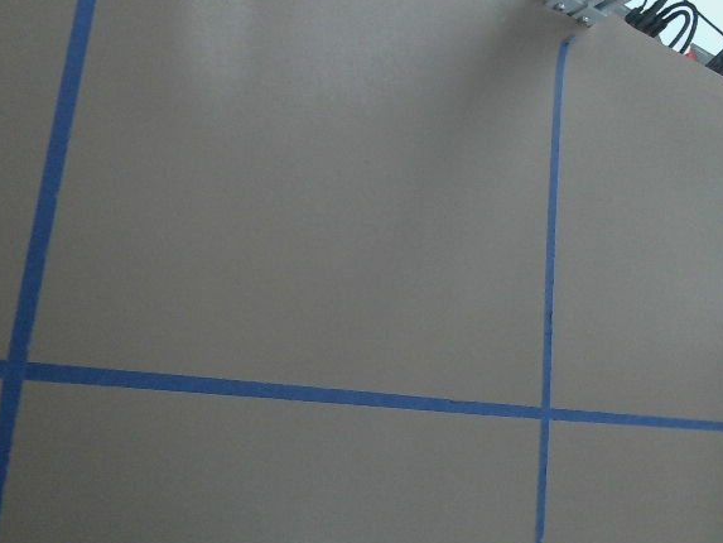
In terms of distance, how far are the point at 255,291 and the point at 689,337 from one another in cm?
46.7

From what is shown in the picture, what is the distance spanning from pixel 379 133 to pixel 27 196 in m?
0.244

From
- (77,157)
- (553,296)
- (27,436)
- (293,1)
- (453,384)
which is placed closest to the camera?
(27,436)

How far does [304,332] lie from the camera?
0.406 meters

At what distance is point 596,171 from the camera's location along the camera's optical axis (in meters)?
0.564

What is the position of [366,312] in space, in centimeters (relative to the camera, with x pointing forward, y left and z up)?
(43.0, -0.4, -3.0)

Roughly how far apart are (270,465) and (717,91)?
0.644 meters

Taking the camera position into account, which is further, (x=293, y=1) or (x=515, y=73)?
(x=515, y=73)

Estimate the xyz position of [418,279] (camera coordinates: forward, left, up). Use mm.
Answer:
(455, -44, -6)

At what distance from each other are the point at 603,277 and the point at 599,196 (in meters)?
0.077

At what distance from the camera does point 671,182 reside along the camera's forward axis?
0.619 meters

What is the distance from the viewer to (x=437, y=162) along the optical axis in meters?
0.473

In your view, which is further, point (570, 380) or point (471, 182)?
point (570, 380)

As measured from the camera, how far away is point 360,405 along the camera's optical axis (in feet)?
1.382

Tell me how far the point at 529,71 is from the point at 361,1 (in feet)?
0.573

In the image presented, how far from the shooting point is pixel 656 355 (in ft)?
1.909

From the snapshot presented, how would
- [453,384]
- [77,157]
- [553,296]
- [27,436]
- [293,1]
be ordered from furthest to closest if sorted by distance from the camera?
[553,296], [453,384], [293,1], [77,157], [27,436]

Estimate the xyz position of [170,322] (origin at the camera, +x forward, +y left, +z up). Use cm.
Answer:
(36.4, 11.8, -3.2)

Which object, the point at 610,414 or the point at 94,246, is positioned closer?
the point at 94,246

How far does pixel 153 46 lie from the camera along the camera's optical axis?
1.221ft

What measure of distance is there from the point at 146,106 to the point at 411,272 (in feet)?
0.722

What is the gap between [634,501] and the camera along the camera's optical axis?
54.6 cm

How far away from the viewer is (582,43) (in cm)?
56.9
